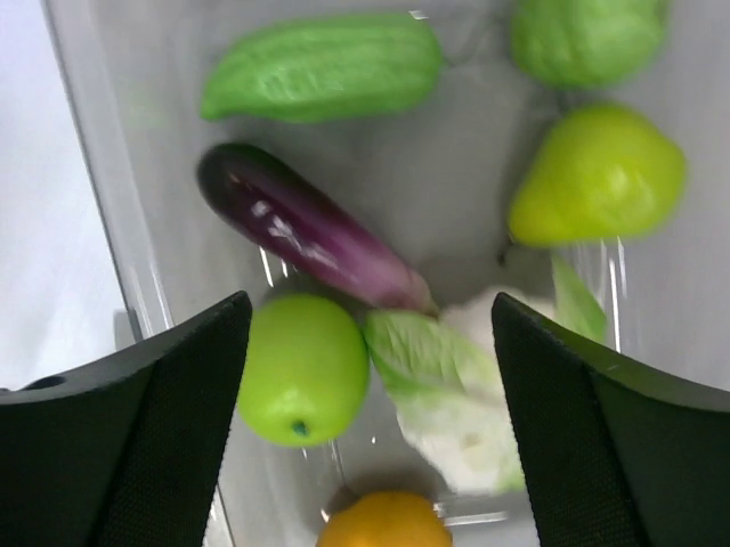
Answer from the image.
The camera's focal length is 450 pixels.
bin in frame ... true
